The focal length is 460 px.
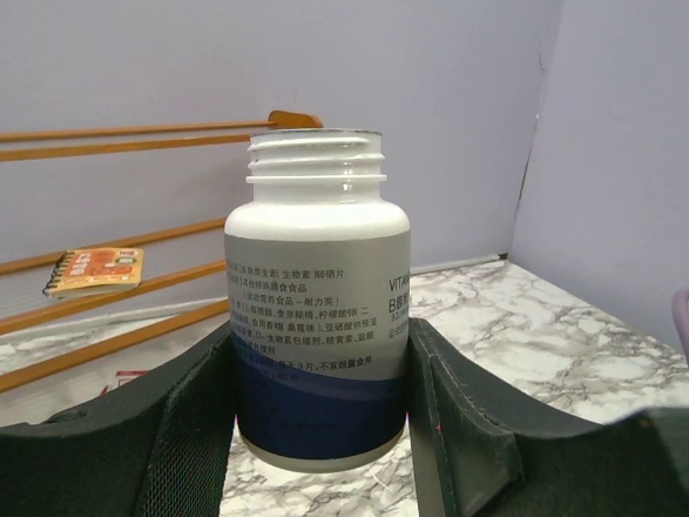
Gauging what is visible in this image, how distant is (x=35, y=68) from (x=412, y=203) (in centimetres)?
61.7

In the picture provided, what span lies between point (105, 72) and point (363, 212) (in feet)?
1.953

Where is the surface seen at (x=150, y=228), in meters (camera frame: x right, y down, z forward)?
(-0.280, -0.043, 0.665)

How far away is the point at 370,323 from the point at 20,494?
76 millimetres

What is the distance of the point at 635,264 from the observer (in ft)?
2.671

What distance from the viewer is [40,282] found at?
515 mm

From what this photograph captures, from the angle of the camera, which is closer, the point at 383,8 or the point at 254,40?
the point at 254,40

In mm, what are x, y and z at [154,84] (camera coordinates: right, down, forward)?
(-248, -227, 605)

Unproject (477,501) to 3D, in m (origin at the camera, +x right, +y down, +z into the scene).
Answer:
(0.020, 0.036, 0.066)

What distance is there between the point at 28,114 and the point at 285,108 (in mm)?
330

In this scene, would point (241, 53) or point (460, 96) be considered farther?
point (460, 96)

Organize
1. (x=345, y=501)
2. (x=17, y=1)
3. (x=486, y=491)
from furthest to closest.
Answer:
1. (x=17, y=1)
2. (x=345, y=501)
3. (x=486, y=491)

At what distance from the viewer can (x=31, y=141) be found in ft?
1.712

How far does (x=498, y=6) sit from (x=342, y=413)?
886mm

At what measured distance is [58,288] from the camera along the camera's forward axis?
17.02 inches

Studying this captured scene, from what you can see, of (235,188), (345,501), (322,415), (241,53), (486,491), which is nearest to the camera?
(486,491)

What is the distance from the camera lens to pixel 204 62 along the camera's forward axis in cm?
62.3

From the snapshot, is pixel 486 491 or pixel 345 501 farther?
pixel 345 501

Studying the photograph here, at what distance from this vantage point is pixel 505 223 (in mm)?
1043

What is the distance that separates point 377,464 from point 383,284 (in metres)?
0.419

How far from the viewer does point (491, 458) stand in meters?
0.060

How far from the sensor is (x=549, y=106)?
936 millimetres

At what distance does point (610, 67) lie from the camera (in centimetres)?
81.5
